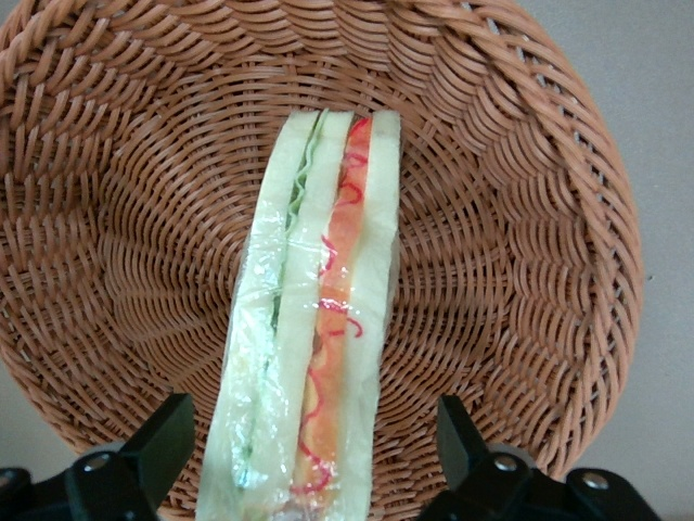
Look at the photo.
- distance camera the point at (x=475, y=23)
I need it in centimeters.
- Relative to the camera, the point at (x=475, y=23) sits at a depth of 12.9 centimetres.
- Note to self: check how much farther the point at (x=171, y=160) is from the camera than the sandwich @ (x=316, y=327). I need it in centimeters.
- Depth-wise, the point at (x=171, y=160) exceeds the sandwich @ (x=316, y=327) by 6.4 centimetres.
- Between the point at (x=218, y=96) and the point at (x=299, y=256), which is at greater depth?
- For the point at (x=218, y=96) versus the point at (x=299, y=256), the deeper object is the point at (x=218, y=96).
- What's the camera's distance to the point at (x=278, y=38)? I need it in centimeters.
- The point at (x=278, y=38) has a depth from the camera of 17.3 centimetres.
